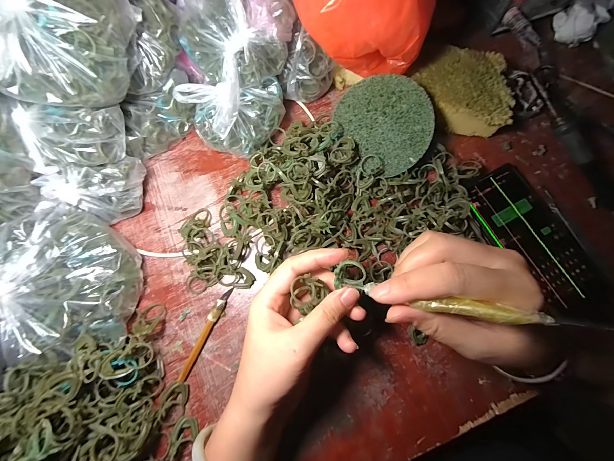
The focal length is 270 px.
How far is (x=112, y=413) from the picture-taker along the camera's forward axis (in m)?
0.236

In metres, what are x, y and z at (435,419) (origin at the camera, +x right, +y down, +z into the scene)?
(0.123, 0.181, 0.258)

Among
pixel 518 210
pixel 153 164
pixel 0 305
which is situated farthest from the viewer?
pixel 153 164

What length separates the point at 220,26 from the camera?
0.844ft

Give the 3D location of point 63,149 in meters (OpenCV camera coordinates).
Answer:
(-0.232, -0.077, 0.256)

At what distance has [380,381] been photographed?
0.267m

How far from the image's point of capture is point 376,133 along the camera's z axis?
0.983 ft

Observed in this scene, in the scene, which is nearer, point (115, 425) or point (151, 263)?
point (115, 425)

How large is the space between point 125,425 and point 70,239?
0.579 ft

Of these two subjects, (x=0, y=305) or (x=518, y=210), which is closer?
(x=0, y=305)

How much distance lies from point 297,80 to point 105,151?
0.224 meters

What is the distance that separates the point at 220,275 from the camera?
0.957 ft

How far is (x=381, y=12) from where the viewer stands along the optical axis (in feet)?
0.754

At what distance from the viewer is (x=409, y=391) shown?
263 mm

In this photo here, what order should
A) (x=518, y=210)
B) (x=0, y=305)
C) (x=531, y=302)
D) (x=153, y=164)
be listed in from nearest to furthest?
(x=531, y=302), (x=0, y=305), (x=518, y=210), (x=153, y=164)

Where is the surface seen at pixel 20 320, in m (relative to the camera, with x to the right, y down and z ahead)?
(-0.241, 0.076, 0.225)

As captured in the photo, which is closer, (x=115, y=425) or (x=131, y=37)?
(x=115, y=425)

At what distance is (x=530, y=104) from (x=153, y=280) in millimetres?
492

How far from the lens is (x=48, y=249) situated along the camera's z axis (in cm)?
24.2

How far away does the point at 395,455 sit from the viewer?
250mm

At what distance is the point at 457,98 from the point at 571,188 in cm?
17.2

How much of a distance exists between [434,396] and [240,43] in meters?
0.396

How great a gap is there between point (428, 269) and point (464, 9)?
1.370ft
